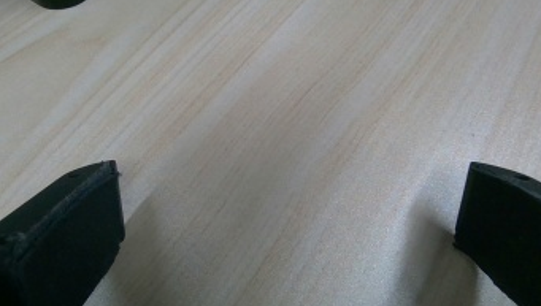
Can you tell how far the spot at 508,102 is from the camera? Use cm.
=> about 12.5 cm
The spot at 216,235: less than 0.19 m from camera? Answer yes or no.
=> yes
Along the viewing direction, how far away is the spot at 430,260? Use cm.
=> about 10.0 cm
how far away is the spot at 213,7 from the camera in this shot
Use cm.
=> about 14.0 cm
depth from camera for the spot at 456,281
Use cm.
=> about 9.8 cm
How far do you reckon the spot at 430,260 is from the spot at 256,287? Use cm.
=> about 5.1 cm
